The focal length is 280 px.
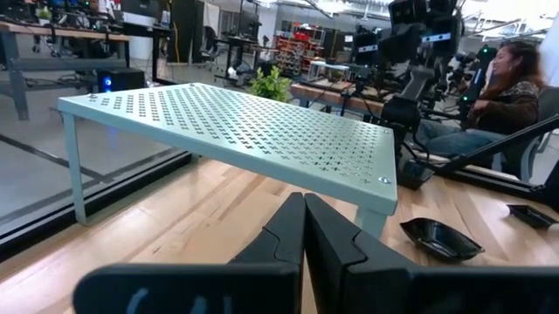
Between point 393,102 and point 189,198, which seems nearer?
point 189,198

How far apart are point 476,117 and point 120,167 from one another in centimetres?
263.8

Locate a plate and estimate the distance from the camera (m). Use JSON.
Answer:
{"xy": [440, 239], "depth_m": 0.409}

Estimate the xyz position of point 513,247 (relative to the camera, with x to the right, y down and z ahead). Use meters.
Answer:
(0.376, 0.143, 0.455)

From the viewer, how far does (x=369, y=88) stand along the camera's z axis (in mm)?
2011

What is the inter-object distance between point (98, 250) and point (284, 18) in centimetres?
455.3

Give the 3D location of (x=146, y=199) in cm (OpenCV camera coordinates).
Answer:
(-19.4, 5.8, 40.5)

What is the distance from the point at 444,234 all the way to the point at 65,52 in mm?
4182

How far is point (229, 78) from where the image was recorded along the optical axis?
14.286 feet

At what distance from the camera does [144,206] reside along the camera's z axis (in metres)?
0.389

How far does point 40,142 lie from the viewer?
237.3 cm

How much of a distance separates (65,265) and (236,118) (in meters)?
0.225

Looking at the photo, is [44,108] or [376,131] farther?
[44,108]

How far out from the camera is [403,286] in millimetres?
39

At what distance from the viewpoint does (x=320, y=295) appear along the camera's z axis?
0.079 metres

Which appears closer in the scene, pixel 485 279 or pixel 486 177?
pixel 485 279

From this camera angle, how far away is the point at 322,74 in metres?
2.431

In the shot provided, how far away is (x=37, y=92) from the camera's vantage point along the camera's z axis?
336.9 centimetres
